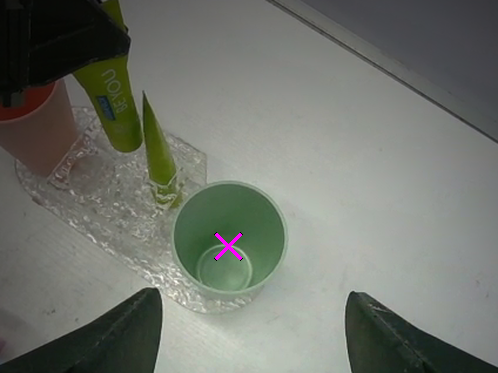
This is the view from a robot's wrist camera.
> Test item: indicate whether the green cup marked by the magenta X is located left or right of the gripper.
left
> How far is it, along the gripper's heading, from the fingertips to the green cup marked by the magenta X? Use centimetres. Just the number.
21.9
